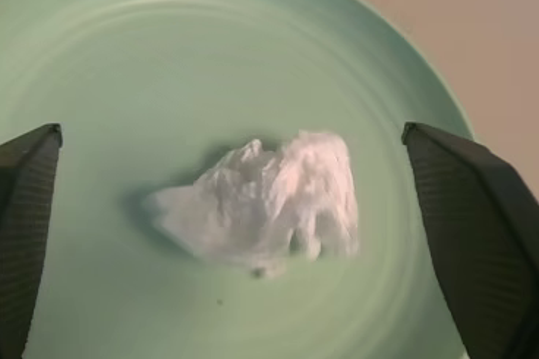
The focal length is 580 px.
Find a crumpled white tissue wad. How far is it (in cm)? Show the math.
Location: (265, 198)
Endpoints: (164, 232), (353, 185)
Size in the image = √((353 − 164)² + (232 − 185)²) = 195 px
Physical size ≈ 7.1 cm
Depth = focal length × physical size ÷ size in the image = 580 × 7.1 ÷ 195 = 21.1 cm
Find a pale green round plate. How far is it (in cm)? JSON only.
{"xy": [19, 112], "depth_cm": 20.4}
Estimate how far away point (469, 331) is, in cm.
9.5
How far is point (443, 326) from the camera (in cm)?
18.2
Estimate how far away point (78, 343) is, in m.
0.172
